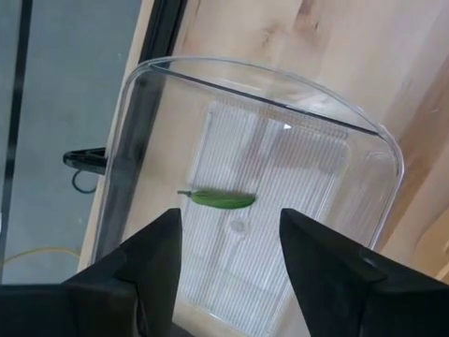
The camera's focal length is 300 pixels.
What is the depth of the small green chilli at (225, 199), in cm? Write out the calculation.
Real span ≈ 6.6 cm
Edges: (185, 195), (253, 203)
Span in pixels = √((253 - 185)² + (203 - 195)²) = 68 px
Depth = focal length · real span / span in pixels = 300 · 6.6 / 68 = 29.1 cm
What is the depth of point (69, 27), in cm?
140.0
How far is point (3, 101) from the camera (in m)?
1.675
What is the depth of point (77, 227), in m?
1.593
